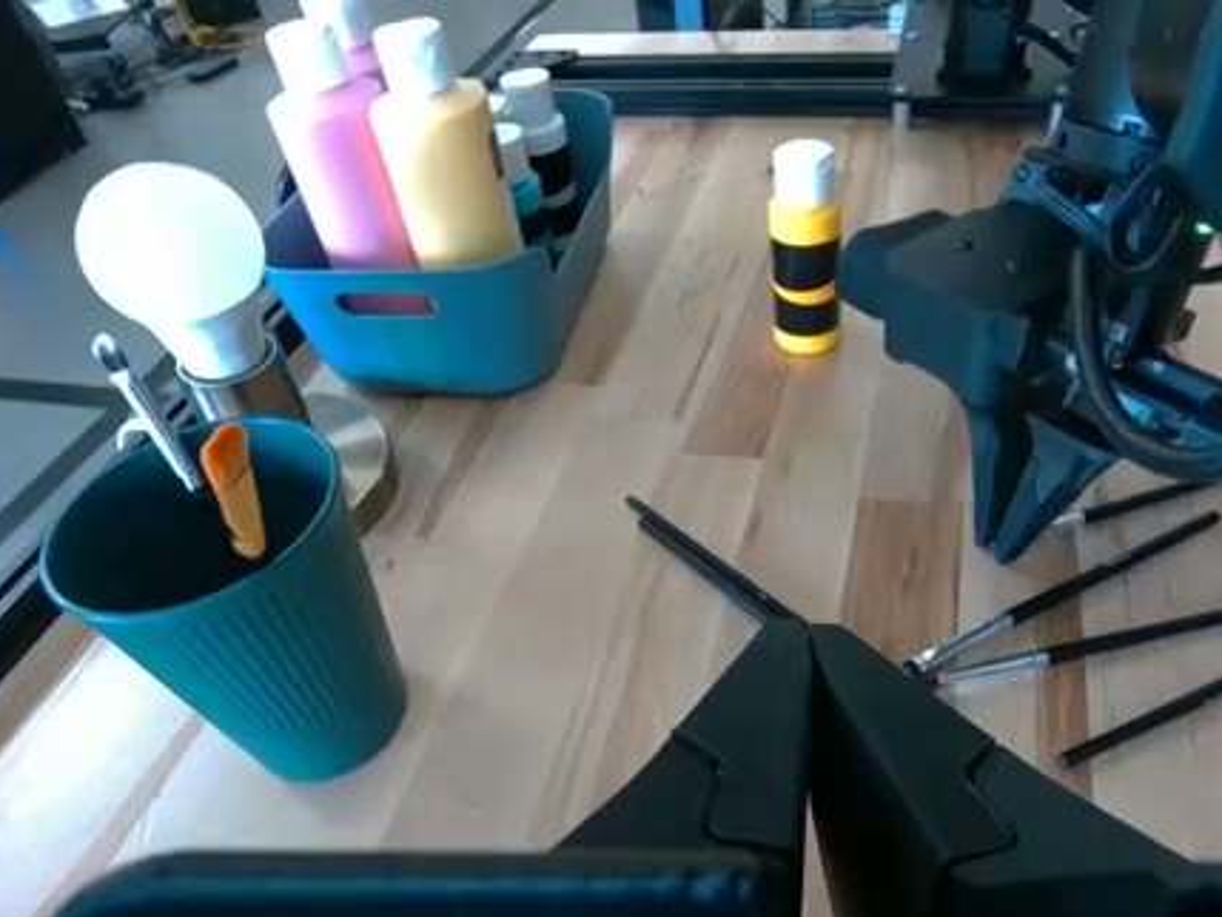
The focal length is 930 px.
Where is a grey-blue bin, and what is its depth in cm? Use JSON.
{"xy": [477, 346], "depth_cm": 43.4}
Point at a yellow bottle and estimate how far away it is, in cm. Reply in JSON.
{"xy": [431, 118], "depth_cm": 37.6}
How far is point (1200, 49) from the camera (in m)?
0.20
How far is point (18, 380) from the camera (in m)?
2.13
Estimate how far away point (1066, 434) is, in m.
0.30
